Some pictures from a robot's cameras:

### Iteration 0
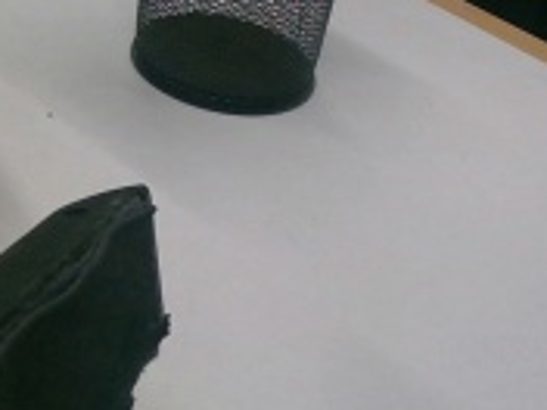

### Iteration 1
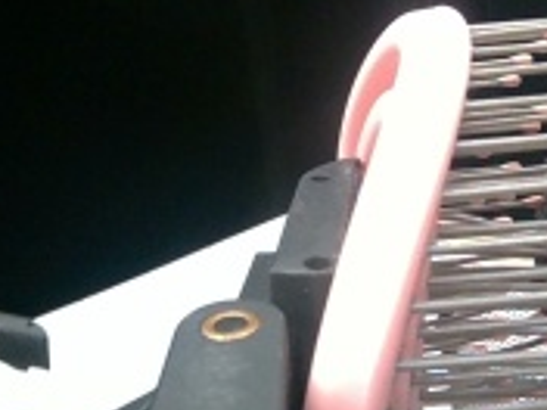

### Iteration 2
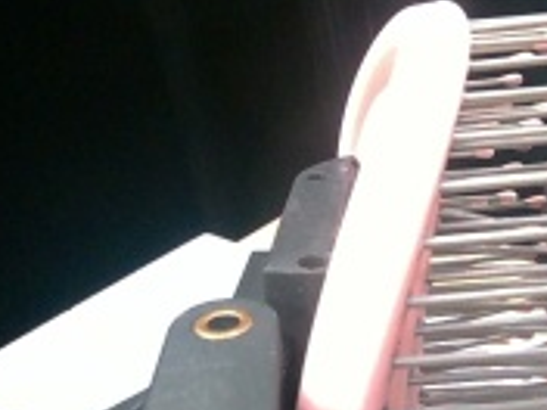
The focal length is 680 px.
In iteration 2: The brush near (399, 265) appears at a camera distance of 68 mm.
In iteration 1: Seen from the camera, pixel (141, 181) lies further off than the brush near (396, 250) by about 1304 mm.
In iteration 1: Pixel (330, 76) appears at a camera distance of 1551 mm.
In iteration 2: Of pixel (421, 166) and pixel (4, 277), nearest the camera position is pixel (421, 166).
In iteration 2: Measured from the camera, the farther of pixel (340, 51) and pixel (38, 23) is pixel (340, 51).
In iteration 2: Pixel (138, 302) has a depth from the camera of 510 mm.
